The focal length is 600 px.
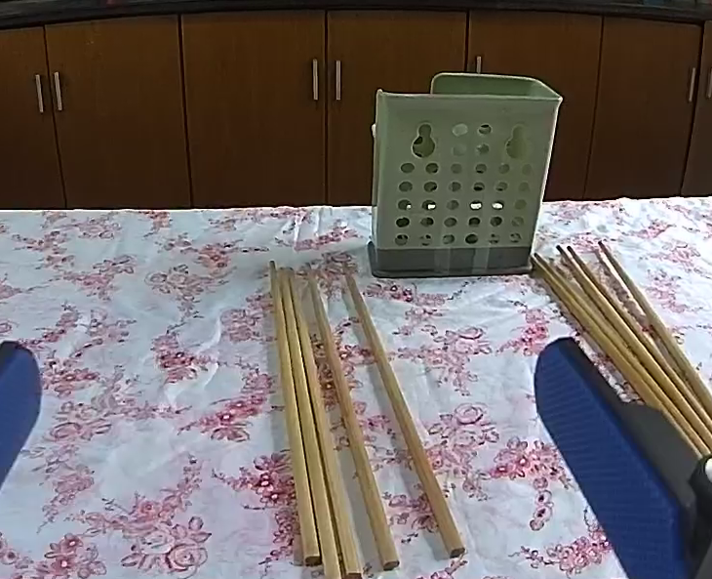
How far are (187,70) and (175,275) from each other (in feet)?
3.878

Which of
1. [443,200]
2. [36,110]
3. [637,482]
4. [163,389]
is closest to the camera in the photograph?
[637,482]

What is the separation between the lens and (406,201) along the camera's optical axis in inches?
17.22

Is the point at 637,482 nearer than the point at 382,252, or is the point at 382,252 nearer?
the point at 637,482

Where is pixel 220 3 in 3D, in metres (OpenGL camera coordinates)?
(-0.338, 0.721, -1.371)

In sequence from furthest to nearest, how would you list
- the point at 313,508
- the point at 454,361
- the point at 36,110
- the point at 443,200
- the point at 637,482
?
1. the point at 36,110
2. the point at 443,200
3. the point at 454,361
4. the point at 313,508
5. the point at 637,482

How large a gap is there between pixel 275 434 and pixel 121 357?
0.389 ft

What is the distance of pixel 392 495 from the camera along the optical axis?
286mm

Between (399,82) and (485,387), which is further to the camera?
(399,82)

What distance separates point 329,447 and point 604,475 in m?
0.226

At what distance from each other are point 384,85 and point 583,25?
61.1 cm

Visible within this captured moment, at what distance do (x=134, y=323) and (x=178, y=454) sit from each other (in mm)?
131

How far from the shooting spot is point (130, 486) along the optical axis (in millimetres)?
275

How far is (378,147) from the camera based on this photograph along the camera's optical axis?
1.358ft

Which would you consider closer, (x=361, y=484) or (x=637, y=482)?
(x=637, y=482)

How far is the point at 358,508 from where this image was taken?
0.278 m

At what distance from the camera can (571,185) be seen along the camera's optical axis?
68.99 inches

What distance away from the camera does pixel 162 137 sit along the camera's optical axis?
1.534 m

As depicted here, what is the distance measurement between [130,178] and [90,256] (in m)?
1.223

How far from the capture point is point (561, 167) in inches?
67.56

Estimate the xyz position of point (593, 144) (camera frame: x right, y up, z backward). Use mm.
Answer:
(731, 413, -1687)

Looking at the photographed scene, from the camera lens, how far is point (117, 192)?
5.267 feet

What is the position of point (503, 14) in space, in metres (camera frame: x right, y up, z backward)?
(0.417, 0.723, -1.464)
